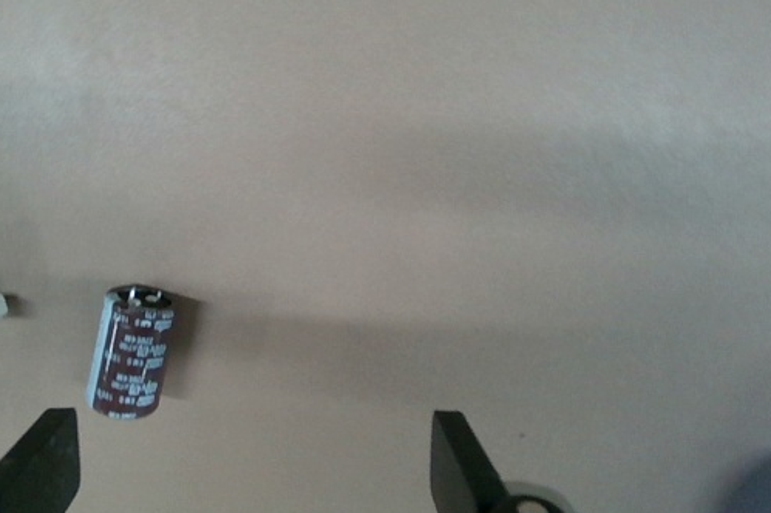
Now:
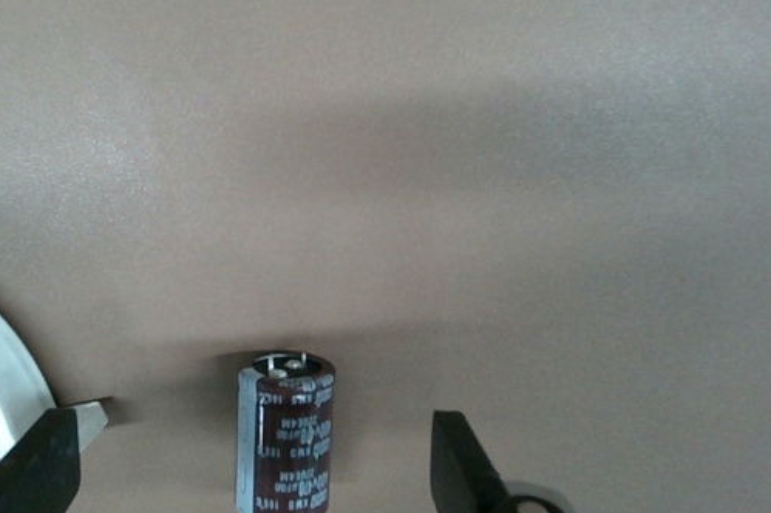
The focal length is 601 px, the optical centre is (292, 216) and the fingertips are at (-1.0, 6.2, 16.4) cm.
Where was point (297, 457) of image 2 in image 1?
[132, 365]
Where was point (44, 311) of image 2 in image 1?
out of view
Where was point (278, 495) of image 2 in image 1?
[113, 390]
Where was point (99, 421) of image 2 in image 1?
[0, 309]
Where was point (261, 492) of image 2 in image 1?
[102, 385]
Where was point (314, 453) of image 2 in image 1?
[146, 365]
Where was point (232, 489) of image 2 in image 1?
[86, 380]
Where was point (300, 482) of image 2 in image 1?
[131, 384]
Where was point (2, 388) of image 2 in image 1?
out of view
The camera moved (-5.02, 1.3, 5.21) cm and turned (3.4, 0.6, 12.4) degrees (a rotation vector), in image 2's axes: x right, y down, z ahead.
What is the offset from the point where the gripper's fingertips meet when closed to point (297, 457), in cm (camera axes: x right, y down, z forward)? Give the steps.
Match in image 1: (132, 365)
Lens distortion: small
Without the rotation = (132, 365) rotated by (-3.4, -0.6, -12.4) degrees = (163, 436)
Disparity in x = 163 − 297 = -134 px
Pixels from centre = 163 − 292 = -129 px
Depth = (focal length × move right − pixels from centre × move ahead) / disparity = (601 × (-5.02) − (-129) × 5.21) / (-134) = (-3017.02 − (-672.09)) / (-134) = -2344.93 / (-134) = 17.5 cm
Right of the camera = (x − centre x) × depth / focal length = (297 − 292) × 17.5 / 601 = 0.1 cm
Down from the camera = (y − centre y) × depth / focal length = (457 − 216) × 17.5 / 601 = 7.0 cm
Offset = (right, down, depth) − fingertips = (0.1, 7.0, 17.5) − (-1.0, 6.2, 16.4) = (1.1, 0.8, 1.1) cm
Is that point where the fingertips would close? maybe
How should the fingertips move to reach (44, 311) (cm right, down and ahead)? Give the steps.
Match in image 1: out of view, so can't triangulate
Depth by eye ≈ 20.0 cm
Right of the camera = (x − centre x) × depth / focal length = (44 − 292) × 20.0 / 601 = -8.3 cm
Down from the camera = (y − centre y) × depth / focal length = (311 − 216) × 20.0 / 601 = 3.2 cm
Offset = (right, down, depth) − fingertips = (-8.3, 3.2, 20.0) − (-1.0, 6.2, 16.4) = (-7.3, -3.0, 3.6) cm
Is that point where the fingertips would close? no
